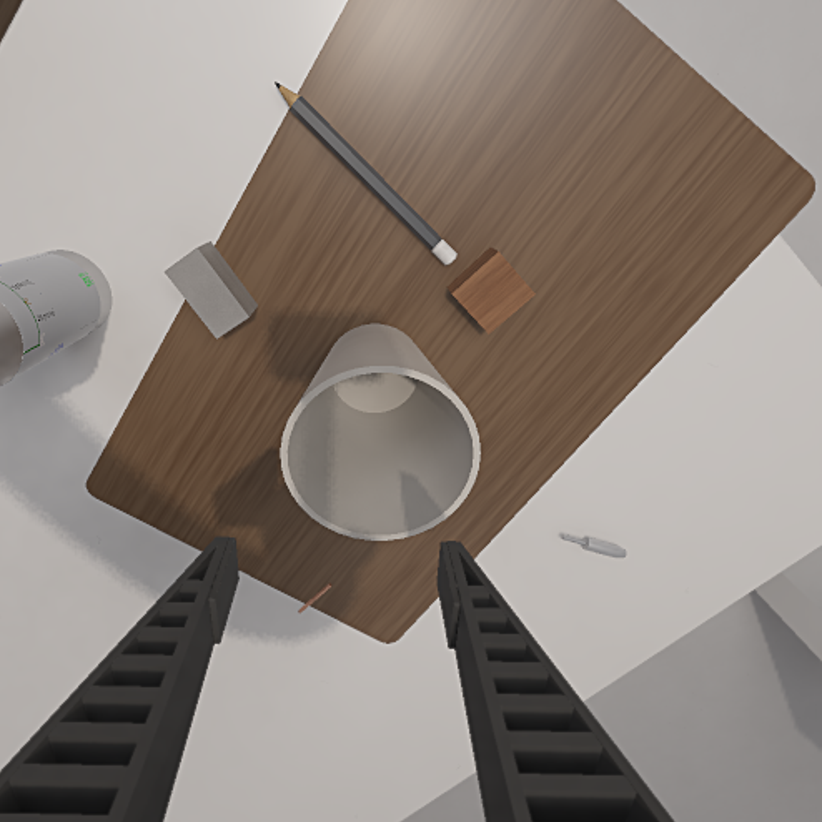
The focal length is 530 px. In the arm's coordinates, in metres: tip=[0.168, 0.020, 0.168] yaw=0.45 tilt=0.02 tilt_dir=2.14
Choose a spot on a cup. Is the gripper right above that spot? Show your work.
Cup: at (380, 440)
Going straight down, the gripper lands at: (349, 376)
Gap right in the picture: about 0.020 m
Gap up in the picture: about -0.028 m
Picture right, in the arm's axes = (cos(yaw), sin(yaw)) = (cos(0.45), sin(0.45)) = (0.900, 0.435)
Picture up, in the arm's axes = (-sin(yaw), cos(yaw)) = (-0.435, 0.900)
Move = gap right * picture right + gap up * picture up = 0.020 * (0.900, 0.435) + (-0.028) * (-0.435, 0.900) = (0.030, -0.017) m
Target = tip + move = (0.168, 0.020) + (0.030, -0.017) = (0.198, 0.003) m
Distance to move = sqrt(0.030^2 + (-0.017)^2) = 0.034 m
Lined up (within 0.02 m)? 0.034 >= 0.02, so no
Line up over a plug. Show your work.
Plug: at (598, 546)
Going straight down, the gripper lands at: (349, 376)
Gap right in the picture: about 0.177 m
Gap up in the picture: about -0.122 m
Picture right, in the arm's axes = (cos(yaw), sin(yaw)) = (cos(0.45), sin(0.45)) = (0.900, 0.435)
Picture up, in the arm's axes = (-sin(yaw), cos(yaw)) = (-0.435, 0.900)
Move = gap right * picture right + gap up * picture up = 0.177 * (0.900, 0.435) + (-0.122) * (-0.435, 0.900) = (0.212, -0.033) m
Target = tip + move = (0.168, 0.020) + (0.212, -0.033) = (0.380, -0.013) m
Distance to move = sqrt(0.212^2 + (-0.033)^2) = 0.215 m
Lined up already (within 0.02 m)? 0.215 >= 0.02, so no
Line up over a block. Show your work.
Block: at (212, 288)
Going straight down, the gripper lands at: (349, 376)
Gap right in the picture: about -0.074 m
Gap up in the picture: about 0.058 m
Picture right, in the arm's axes = (cos(yaw), sin(yaw)) = (cos(0.45), sin(0.45)) = (0.900, 0.435)
Picture up, in the arm's axes = (-sin(yaw), cos(yaw)) = (-0.435, 0.900)
Move = gap right * picture right + gap up * picture up = -0.074 * (0.900, 0.435) + 0.058 * (-0.435, 0.900) = (-0.092, 0.020) m
Target = tip + move = (0.168, 0.020) + (-0.092, 0.020) = (0.076, 0.040) m
Distance to move = sqrt((-0.092)^2 + 0.020^2) = 0.094 m
Lined up already (within 0.02 m)? 0.094 >= 0.02, so no
